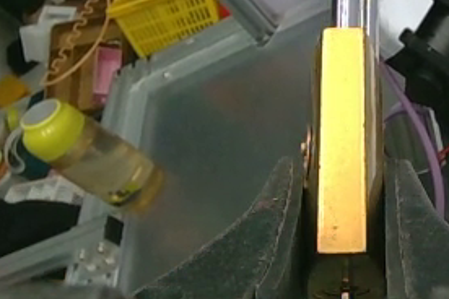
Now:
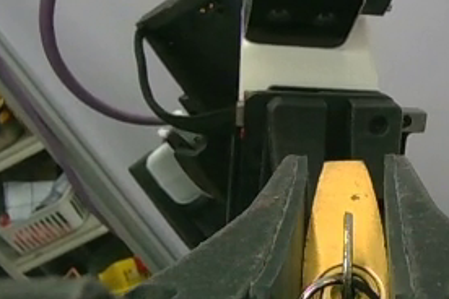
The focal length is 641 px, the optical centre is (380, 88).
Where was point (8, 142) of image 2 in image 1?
out of view
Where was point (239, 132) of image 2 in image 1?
moved
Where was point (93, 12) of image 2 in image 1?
out of view
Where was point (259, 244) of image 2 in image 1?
on the gripper
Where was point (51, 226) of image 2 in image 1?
out of view
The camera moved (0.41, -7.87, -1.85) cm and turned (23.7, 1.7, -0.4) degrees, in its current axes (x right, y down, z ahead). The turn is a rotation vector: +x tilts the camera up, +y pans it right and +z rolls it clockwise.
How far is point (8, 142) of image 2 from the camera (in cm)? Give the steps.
Match in image 1: out of view, so can't triangulate
Depth by eye ~ 214.0 cm
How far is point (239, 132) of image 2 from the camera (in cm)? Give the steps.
Match in image 1: it moved, so can't triangulate
Depth by eye ~ 25.0 cm
